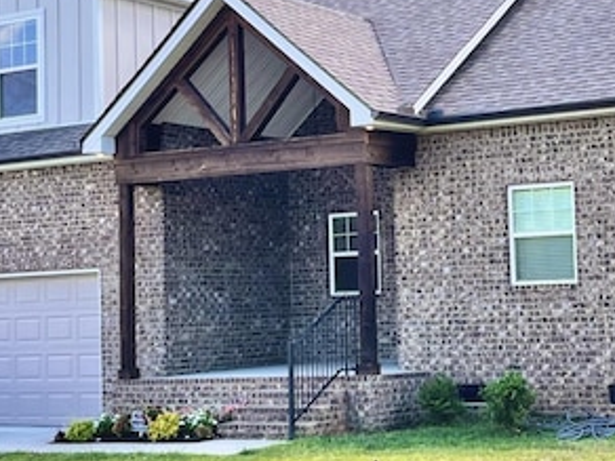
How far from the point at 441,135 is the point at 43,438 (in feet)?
21.2

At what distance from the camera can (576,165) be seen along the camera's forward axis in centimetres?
1737

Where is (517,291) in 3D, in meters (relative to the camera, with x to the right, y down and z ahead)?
(2.56, 0.75, 17.78)

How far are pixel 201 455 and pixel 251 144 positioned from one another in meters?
4.28

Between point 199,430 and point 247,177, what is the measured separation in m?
4.84

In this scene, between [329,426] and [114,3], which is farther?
[114,3]

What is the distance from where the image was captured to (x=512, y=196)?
17.9 m

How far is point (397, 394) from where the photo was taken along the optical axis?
1783 cm

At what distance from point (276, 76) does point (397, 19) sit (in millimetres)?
2030

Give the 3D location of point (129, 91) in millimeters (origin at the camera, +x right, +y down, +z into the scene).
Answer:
(-2285, -1792, 18958)

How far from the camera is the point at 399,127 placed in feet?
58.4

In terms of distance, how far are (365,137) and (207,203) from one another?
3.76 m

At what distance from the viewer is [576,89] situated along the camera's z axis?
17.3 meters

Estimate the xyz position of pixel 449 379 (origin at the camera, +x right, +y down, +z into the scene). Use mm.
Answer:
(1750, 1839, 18015)

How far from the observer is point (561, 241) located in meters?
17.5

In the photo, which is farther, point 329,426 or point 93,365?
point 93,365

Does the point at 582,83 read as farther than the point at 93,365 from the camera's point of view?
No

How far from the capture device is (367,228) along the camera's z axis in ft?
58.0

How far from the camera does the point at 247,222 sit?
21160 millimetres

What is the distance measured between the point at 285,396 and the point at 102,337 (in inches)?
157

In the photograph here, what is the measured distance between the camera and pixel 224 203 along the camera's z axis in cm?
2082
